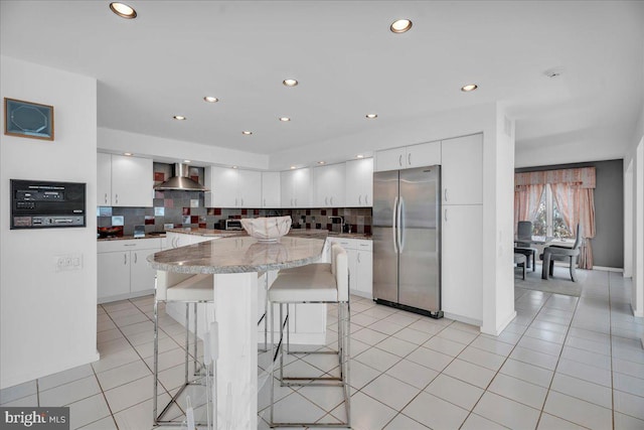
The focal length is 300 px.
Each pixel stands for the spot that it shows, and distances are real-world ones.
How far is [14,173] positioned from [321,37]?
92.6 inches

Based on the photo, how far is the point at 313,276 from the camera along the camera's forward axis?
206 cm

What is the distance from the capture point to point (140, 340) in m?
2.90

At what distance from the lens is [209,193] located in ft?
17.4

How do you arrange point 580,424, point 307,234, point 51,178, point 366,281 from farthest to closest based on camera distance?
point 366,281 → point 307,234 → point 51,178 → point 580,424

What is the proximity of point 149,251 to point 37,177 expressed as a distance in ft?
7.83

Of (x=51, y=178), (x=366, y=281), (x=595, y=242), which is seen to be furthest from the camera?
(x=595, y=242)

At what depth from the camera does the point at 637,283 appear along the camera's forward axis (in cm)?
367

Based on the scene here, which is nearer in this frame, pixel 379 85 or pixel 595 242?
pixel 379 85

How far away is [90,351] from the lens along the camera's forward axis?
2455 mm

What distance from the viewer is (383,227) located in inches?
157

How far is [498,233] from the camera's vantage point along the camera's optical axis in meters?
3.11

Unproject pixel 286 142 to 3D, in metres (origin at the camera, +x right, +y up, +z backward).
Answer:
(-0.57, 1.15, -4.76)

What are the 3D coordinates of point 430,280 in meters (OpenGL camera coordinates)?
(1.28, -0.77, -3.54)

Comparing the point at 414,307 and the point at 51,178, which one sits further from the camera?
the point at 414,307

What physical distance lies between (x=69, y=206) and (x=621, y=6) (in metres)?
3.82

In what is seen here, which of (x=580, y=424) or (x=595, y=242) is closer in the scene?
(x=580, y=424)

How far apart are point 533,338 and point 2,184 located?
184 inches

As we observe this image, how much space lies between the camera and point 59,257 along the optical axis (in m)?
2.30

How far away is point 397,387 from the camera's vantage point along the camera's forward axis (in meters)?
2.15

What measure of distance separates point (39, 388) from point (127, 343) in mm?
723

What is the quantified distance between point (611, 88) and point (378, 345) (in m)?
3.20

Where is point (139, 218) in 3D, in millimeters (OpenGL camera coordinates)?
(-2943, -49, -4828)
